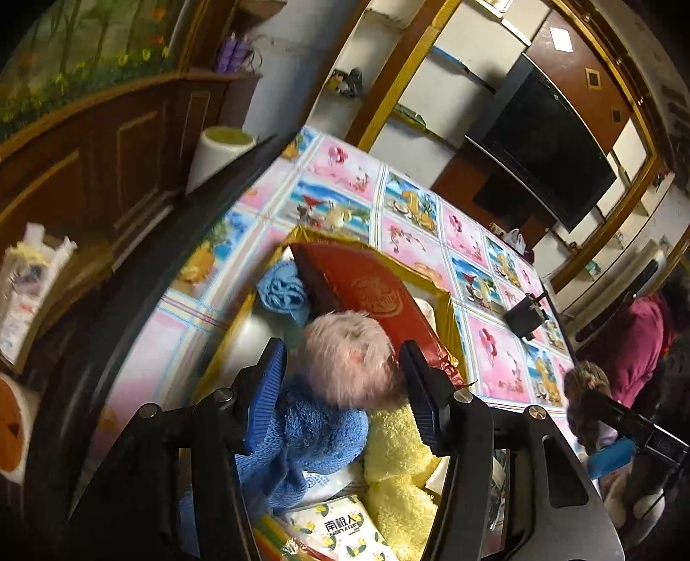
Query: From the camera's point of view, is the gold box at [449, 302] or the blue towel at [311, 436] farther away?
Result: The gold box is farther.
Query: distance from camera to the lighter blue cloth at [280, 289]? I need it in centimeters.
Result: It's about 18.5 cm away.
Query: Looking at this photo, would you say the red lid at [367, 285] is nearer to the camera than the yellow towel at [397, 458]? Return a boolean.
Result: false
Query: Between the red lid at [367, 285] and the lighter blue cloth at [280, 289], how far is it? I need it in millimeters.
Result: Around 61 mm, point to point.
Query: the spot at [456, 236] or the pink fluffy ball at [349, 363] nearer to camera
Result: The pink fluffy ball at [349, 363], by the look of it.
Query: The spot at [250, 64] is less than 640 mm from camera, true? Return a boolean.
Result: false
